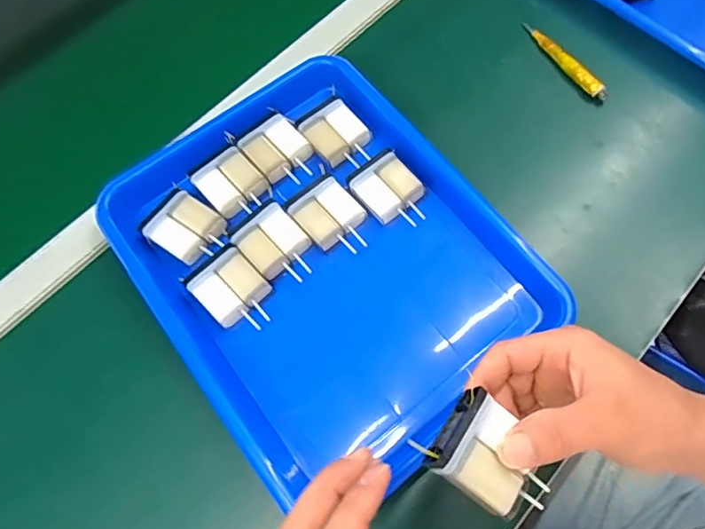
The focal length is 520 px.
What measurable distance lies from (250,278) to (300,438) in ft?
0.415

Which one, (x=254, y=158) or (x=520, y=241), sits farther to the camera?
(x=254, y=158)

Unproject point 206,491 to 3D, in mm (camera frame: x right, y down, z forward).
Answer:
(-103, 167, 415)

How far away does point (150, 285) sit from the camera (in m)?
0.432

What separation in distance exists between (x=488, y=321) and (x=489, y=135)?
0.186 meters

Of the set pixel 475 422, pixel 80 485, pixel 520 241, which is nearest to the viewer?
pixel 475 422

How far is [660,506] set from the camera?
1.452 ft

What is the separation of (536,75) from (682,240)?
208mm

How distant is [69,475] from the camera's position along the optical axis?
1.415 ft

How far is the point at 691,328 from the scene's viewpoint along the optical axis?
63.4 cm

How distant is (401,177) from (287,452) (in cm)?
22.7

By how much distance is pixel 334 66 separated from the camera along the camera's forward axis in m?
0.475

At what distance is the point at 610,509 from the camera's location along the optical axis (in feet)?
1.544

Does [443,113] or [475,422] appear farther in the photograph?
[443,113]

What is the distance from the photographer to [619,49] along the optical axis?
0.472 meters

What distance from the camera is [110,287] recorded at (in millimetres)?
467

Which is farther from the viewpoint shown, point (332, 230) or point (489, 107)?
point (489, 107)

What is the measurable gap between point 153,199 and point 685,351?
655 mm

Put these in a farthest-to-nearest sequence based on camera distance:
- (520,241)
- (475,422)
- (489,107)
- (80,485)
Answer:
(489,107) → (80,485) → (520,241) → (475,422)

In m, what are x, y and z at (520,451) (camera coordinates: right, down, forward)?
(0.085, 0.094, 0.253)

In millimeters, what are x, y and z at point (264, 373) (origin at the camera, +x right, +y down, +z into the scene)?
(-61, 80, 406)

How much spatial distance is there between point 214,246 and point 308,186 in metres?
0.089

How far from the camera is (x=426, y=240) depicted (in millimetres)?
424
